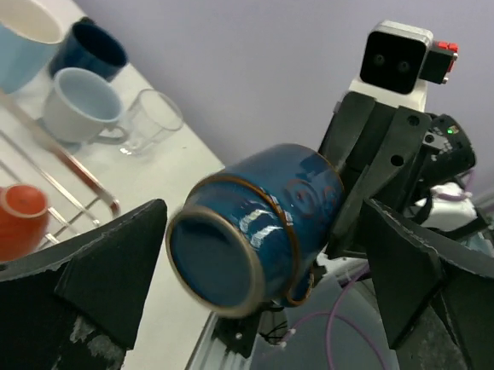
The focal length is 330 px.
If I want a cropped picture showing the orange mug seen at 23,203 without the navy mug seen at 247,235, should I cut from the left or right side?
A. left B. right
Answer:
B
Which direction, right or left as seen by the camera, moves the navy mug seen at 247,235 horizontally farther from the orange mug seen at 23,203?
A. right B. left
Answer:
A
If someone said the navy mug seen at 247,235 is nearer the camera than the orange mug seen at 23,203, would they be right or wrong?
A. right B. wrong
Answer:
A
